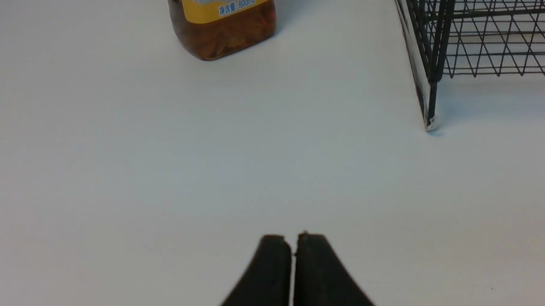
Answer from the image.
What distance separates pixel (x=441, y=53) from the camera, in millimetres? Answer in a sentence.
It's roughly 313 mm from the lens.

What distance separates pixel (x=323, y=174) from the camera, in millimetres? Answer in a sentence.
It's roughly 331 mm from the lens.

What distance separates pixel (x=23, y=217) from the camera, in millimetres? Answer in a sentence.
It's roughly 321 mm from the lens.

